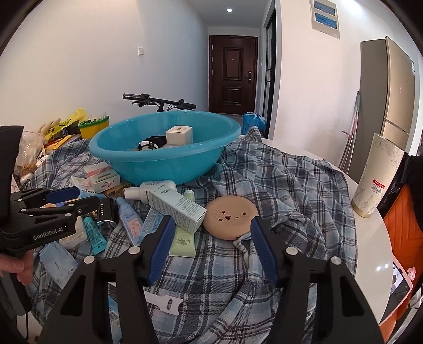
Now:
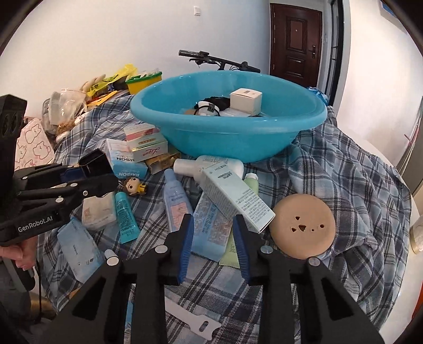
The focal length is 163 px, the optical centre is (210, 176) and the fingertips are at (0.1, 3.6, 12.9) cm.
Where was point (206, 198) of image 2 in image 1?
[151, 210]
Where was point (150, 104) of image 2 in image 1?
[103, 145]
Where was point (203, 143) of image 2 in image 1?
[146, 172]
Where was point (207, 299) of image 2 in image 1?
[167, 283]
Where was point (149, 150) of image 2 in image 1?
[106, 182]
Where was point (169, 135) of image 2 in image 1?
[120, 169]
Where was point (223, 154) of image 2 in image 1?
[162, 178]
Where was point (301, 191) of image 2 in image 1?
[225, 194]
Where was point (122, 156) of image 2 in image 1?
[86, 189]
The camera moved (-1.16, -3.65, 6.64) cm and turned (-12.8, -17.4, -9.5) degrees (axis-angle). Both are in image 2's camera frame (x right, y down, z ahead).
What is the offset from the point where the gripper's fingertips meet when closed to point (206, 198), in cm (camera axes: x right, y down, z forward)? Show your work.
Same point in image 1: (151, 210)
Lens distortion: small
With the camera's turn undone = (151, 210) rotated by (12.8, 17.4, 9.5) degrees = (202, 167)
Disparity in y = 167 - 198 = -31 px
Pixels from centre = 167 - 176 = -9 px
Depth = (focal length × move down - pixels from centre × move ahead) / disparity = (163 × (-3.65) - (-9) × 6.64) / (-31) = (-594.95 - (-59.76)) / (-31) = -535.19 / (-31) = 17.3 cm
Right of the camera = (x - centre x) × depth / focal length = (206 - 210) × 17.3 / 163 = -0.4 cm
Down from the camera = (y - centre y) × depth / focal length = (198 - 176) × 17.3 / 163 = 2.3 cm
From the fingertips = (right, down, depth) - fingertips = (-0.4, 2.3, 17.3) - (0.1, 3.6, 12.9) = (-0.5, -1.3, 4.4) cm
Between the fingers? no
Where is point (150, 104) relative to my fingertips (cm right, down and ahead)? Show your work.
Same point in image 1: (103, 145)
Lens distortion: too large to triangulate
Depth ≈ 26.4 cm
Right of the camera ≈ -11.1 cm
Down from the camera ≈ -13.3 cm
From the fingertips = (right, down, depth) - fingertips = (-11.1, -13.3, 26.4) - (0.1, 3.6, 12.9) = (-11.2, -16.9, 13.5) cm
Between the fingers? no
